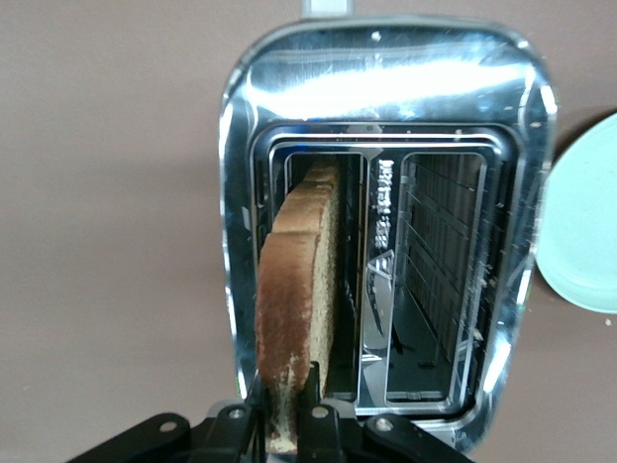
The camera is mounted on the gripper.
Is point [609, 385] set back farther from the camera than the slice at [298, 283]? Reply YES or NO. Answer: YES
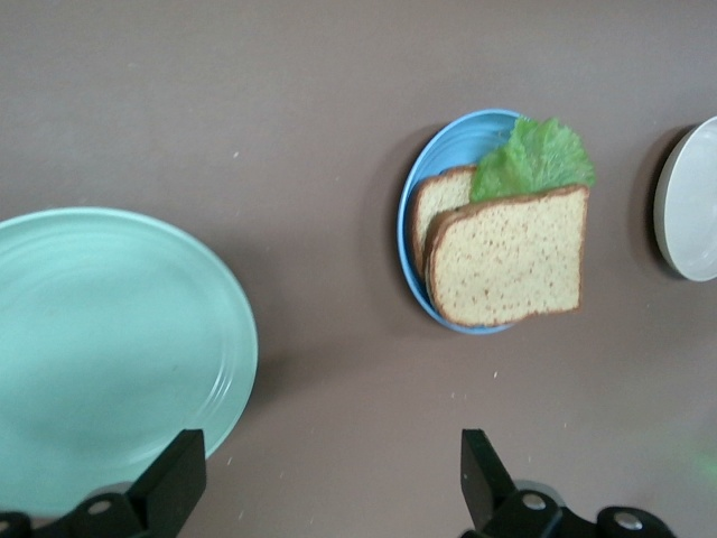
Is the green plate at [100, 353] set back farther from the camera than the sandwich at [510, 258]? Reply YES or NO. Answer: NO
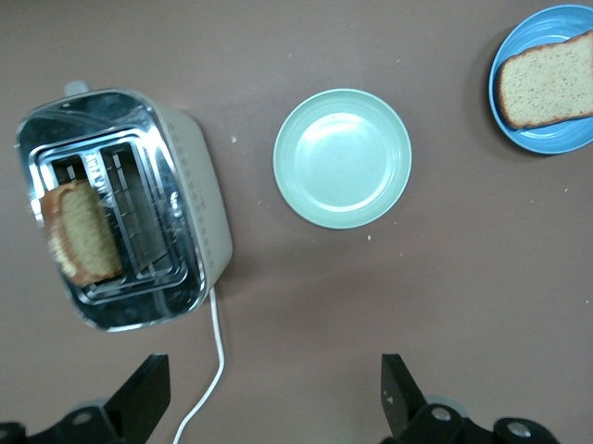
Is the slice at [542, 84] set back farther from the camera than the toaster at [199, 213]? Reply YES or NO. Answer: YES
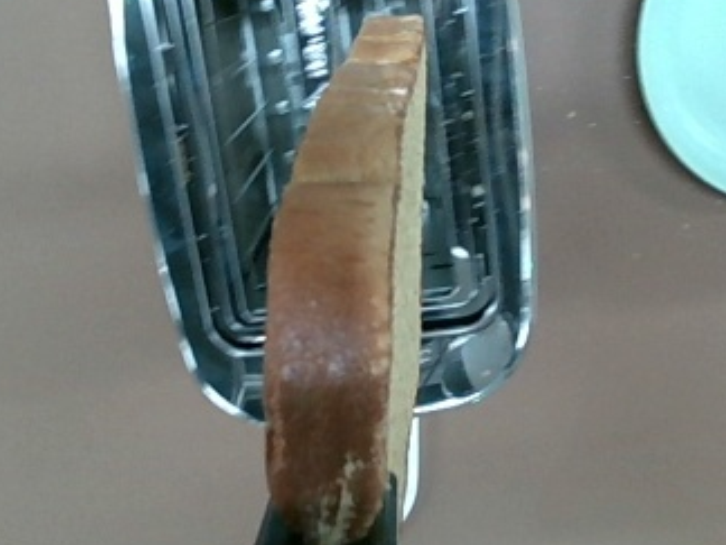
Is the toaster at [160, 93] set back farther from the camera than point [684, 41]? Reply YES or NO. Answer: NO
